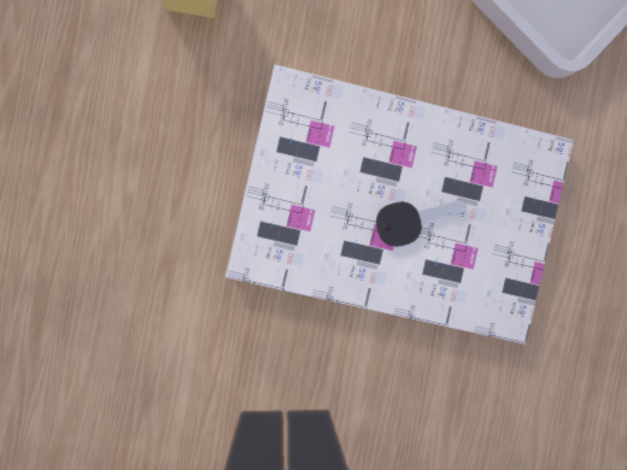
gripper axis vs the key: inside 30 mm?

No.

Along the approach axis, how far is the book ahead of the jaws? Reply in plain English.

The book: 236 mm.

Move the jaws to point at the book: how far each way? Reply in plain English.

Slide 59 mm to the right and 26 mm up.

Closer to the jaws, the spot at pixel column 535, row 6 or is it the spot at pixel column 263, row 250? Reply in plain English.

Closer one's the spot at pixel column 263, row 250.

